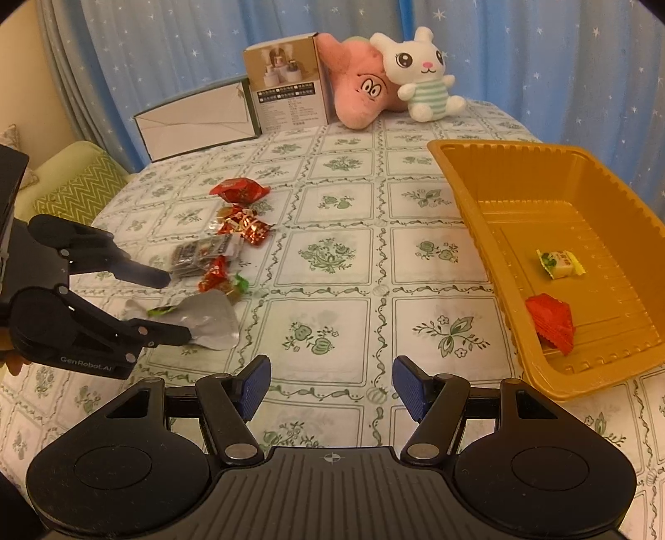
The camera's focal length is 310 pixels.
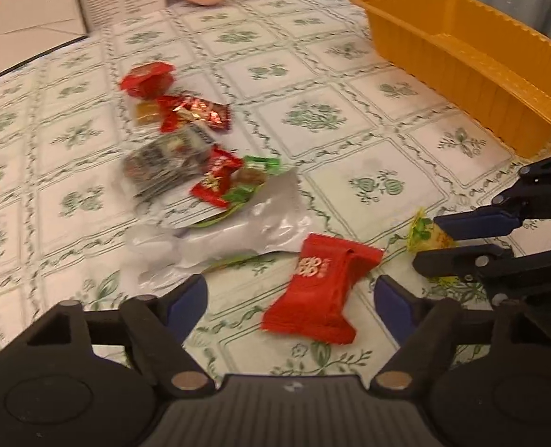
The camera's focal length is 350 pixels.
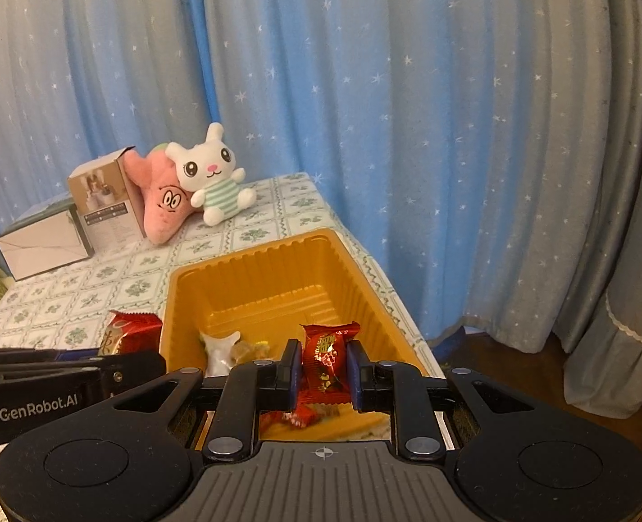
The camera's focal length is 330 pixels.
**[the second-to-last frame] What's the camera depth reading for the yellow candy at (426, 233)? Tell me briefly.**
Approximately 7.8 inches.

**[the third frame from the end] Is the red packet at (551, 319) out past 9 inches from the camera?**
no

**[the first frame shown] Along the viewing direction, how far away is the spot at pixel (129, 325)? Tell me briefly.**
Its depth is about 6.9 inches.

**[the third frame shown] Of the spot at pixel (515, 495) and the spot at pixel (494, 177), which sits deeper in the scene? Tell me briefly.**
The spot at pixel (494, 177), it's more distant.

